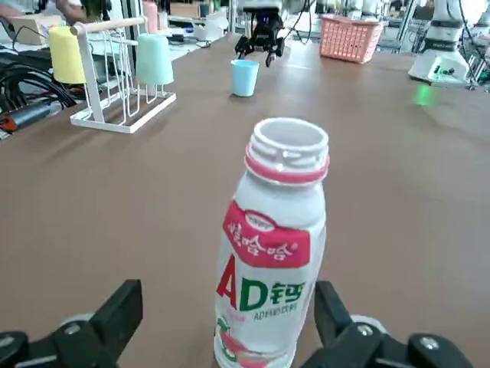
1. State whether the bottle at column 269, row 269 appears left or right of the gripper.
Right
